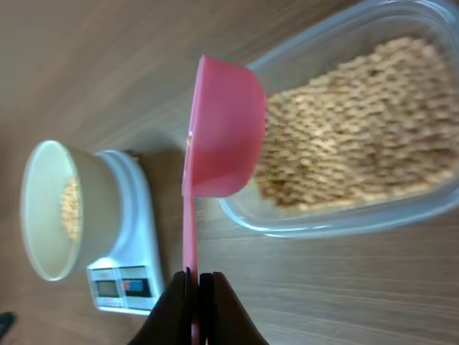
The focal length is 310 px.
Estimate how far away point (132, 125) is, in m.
0.436
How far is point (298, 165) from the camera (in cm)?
23.0
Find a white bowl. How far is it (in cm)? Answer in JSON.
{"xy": [60, 255], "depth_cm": 41.8}
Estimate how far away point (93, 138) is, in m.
0.509
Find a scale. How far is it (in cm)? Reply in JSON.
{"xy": [123, 274], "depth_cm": 40.7}
